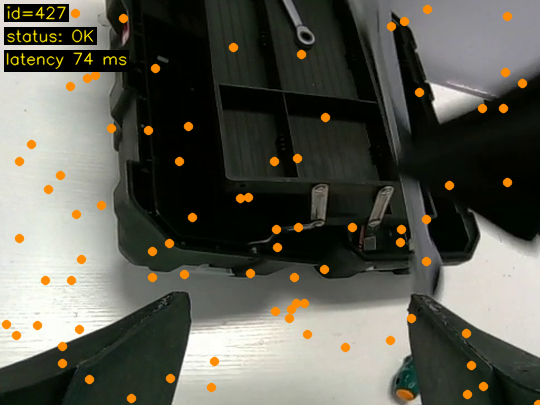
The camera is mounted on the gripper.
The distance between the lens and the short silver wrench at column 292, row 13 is 42.9cm.
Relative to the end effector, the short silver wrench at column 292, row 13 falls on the left.
